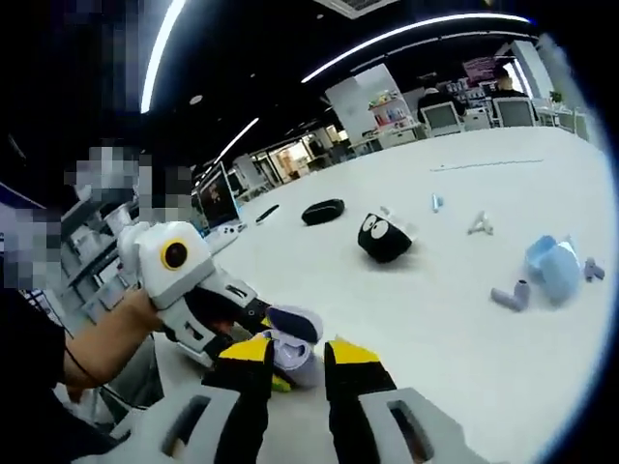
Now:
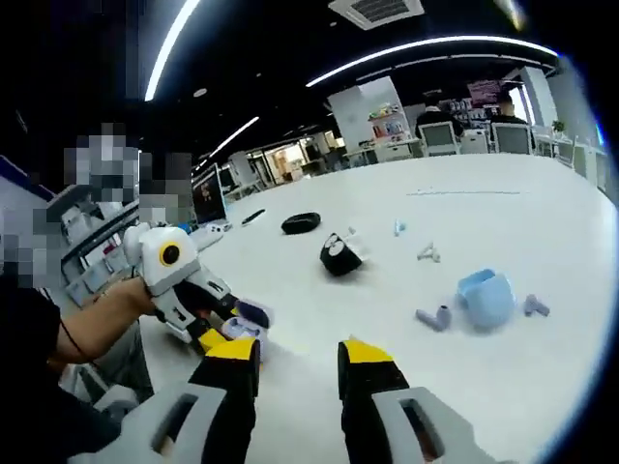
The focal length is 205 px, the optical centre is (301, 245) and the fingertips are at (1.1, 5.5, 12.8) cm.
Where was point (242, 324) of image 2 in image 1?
[278, 338]
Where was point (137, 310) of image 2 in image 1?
[144, 327]
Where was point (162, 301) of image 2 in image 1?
[171, 315]
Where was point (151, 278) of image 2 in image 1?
[153, 288]
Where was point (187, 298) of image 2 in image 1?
[201, 308]
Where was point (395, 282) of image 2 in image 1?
[452, 262]
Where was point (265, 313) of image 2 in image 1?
[310, 322]
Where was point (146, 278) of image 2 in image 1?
[148, 288]
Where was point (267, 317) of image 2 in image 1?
[313, 328]
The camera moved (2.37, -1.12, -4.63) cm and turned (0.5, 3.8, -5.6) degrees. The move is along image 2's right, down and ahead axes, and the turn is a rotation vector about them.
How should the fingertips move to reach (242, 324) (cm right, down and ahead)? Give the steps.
Match in image 1: (278, 338)
Lens distortion: too large to triangulate
Estimated depth ≈ 17.5 cm
Right of the camera ≈ -5.5 cm
Down from the camera ≈ 7.4 cm
From the fingertips = (right, down, depth) - fingertips = (-5.5, 7.4, 17.5) - (1.1, 5.5, 12.8) = (-6.6, 1.9, 4.7) cm
Would closing now pinch that exact spot? no
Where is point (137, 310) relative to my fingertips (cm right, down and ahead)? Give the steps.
Match in image 1: (144, 327)
Lens distortion: too large to triangulate
Estimated depth ≈ 21.2 cm
Right of the camera ≈ -23.5 cm
Down from the camera ≈ 9.4 cm
From the fingertips = (right, down, depth) - fingertips = (-23.5, 9.4, 21.2) - (1.1, 5.5, 12.8) = (-24.6, 3.9, 8.4) cm
Would closing now pinch that exact spot? no
